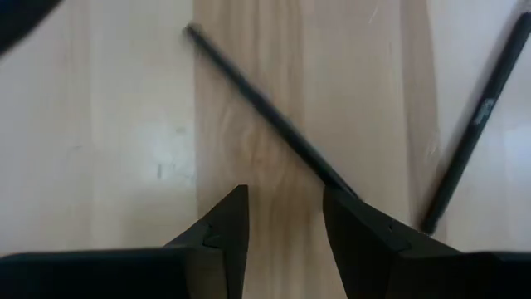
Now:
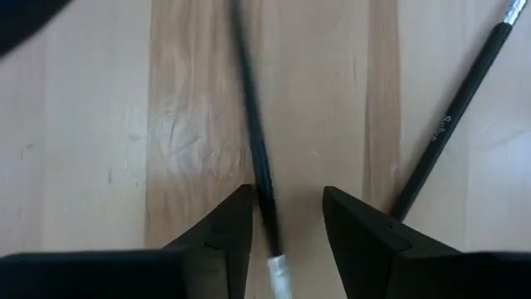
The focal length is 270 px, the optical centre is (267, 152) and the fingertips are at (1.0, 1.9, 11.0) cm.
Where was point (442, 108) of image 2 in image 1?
[477, 95]
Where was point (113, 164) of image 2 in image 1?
[162, 160]
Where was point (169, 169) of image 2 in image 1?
[218, 159]
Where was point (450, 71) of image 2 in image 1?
[481, 61]
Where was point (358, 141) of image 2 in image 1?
[399, 128]
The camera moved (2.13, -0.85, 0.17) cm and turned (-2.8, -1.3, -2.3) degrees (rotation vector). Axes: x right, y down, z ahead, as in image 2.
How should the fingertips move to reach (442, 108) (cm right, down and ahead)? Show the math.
Match in image 1: (477, 95)
Lens distortion: small
Without the rotation = (477, 95) rotated by (2.8, 1.3, 2.3) degrees = (492, 89)
Parallax in x = 492 − 442 = 50 px
Pixels from centre = 492 − 267 = 225 px
Depth = (focal length × move right − pixels from centre × move ahead) / parallax = (270 × 2.13 − 225 × 0.17) / 50 = (575.1 − 38.25) / 50 = 536.85 / 50 = 10.7 cm
Right of the camera = (x − centre x) × depth / focal length = (442 − 267) × 10.7 / 270 = 6.9 cm
Down from the camera = (y − centre y) × depth / focal length = (108 − 152) × 10.7 / 270 = -1.7 cm
From the fingertips = (right, down, depth) − fingertips = (6.9, -1.7, 10.7) − (1.0, 1.9, 11.0) = (5.9, -3.6, -0.3) cm
Between the fingers? no
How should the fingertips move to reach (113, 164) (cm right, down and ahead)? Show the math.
Match in image 1: (162, 160)
Lens distortion: small
Without the rotation = (162, 160) rotated by (2.8, 1.3, 2.3) degrees = (169, 143)
Parallax in x = 169 − 113 = 56 px
Pixels from centre = 169 − 267 = -98 px
Depth = (focal length × move right − pixels from centre × move ahead) / parallax = (270 × 2.13 − (-98) × 0.17) / 56 = (575.1 − (-16.66)) / 56 = 591.76 / 56 = 10.6 cm
Right of the camera = (x − centre x) × depth / focal length = (113 − 267) × 10.6 / 270 = -6.0 cm
Down from the camera = (y − centre y) × depth / focal length = (164 − 152) × 10.6 / 270 = 0.5 cm
From the fingertips = (right, down, depth) − fingertips = (-6.0, 0.5, 10.6) − (1.0, 1.9, 11.0) = (-7.0, -1.4, -0.4) cm
Between the fingers? no
